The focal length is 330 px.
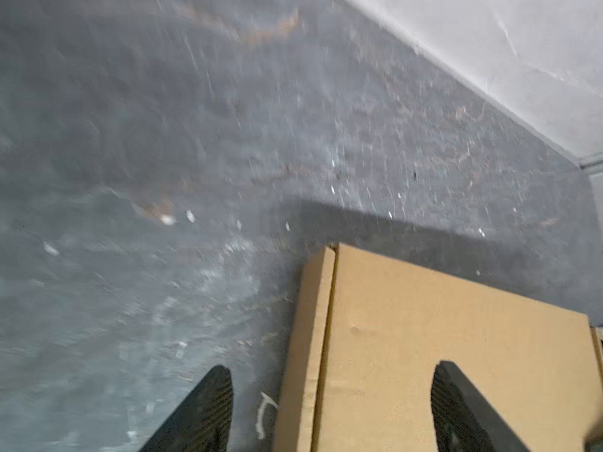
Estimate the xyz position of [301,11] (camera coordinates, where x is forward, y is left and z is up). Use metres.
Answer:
(0.316, -0.001, 0.202)

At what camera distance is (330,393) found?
0.194 meters

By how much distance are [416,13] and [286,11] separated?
0.197 metres

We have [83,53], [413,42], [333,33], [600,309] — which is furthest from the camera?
[600,309]

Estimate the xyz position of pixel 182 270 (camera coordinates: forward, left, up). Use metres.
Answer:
(0.225, 0.075, -0.026)

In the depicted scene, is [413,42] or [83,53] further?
[413,42]

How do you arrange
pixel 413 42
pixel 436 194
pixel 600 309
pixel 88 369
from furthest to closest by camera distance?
pixel 600 309 > pixel 413 42 > pixel 436 194 > pixel 88 369

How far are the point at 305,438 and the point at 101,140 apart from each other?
202 millimetres

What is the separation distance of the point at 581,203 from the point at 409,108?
512 millimetres

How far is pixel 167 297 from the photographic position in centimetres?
21.9

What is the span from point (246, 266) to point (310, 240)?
59mm

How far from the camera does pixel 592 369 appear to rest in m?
0.297

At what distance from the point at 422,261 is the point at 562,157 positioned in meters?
0.513

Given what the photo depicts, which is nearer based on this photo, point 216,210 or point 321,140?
point 216,210

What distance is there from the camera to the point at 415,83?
39.3 cm

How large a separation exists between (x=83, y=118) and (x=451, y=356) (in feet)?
0.930

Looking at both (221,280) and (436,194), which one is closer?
(221,280)

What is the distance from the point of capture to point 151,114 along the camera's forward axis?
0.759 ft

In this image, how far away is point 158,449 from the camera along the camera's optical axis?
0.074 meters

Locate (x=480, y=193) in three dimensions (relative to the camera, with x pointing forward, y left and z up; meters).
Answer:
(0.425, -0.245, 0.043)

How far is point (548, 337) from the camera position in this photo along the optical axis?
0.283 meters

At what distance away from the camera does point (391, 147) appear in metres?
0.348

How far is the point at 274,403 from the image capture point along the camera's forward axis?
9.47 inches
